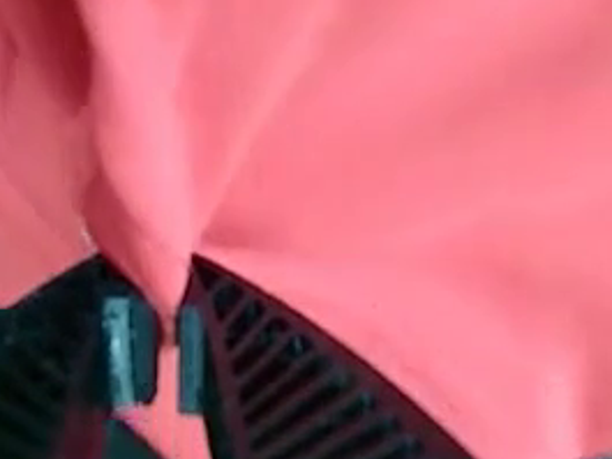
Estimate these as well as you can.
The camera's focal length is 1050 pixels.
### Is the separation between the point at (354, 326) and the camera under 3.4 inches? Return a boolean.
False

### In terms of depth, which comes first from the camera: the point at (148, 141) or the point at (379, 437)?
point at (379, 437)

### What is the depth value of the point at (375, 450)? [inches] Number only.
3.8

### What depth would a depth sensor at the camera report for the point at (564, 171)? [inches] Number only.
5.7

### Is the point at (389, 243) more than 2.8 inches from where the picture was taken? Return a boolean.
True

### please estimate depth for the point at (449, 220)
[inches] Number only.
5.9

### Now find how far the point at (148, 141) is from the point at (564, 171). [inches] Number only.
2.2

